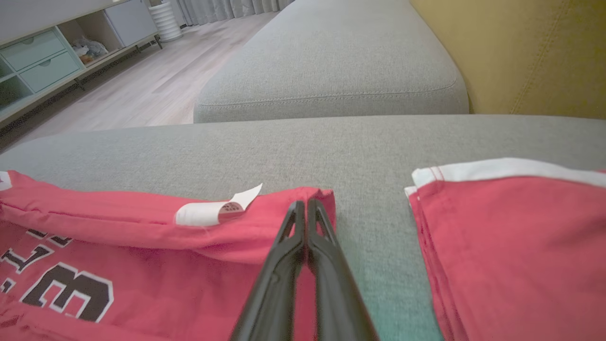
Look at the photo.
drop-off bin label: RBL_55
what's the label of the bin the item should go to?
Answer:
The drop-off bin label is RBL_55.
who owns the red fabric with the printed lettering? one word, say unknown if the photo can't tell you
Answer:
Unknown
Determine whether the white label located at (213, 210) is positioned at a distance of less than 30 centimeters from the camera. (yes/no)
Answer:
yes
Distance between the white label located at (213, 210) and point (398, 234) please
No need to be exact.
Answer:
12 centimeters
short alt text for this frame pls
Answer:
Gripper over red fabric on a sofa
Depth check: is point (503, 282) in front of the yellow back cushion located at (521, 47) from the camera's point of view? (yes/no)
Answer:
yes
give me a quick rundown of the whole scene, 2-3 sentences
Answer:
Red fabric items lie on a grey-green upholstered surface, one on the left with black and white lettering and another on the right with a white edge. Two dark gripper fingers reach in from the bottom center. Behind are a grey cushion, a yellow upholstered section, a light wood-look floor and a low cabinet.
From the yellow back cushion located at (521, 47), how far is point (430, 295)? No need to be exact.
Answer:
39 centimeters
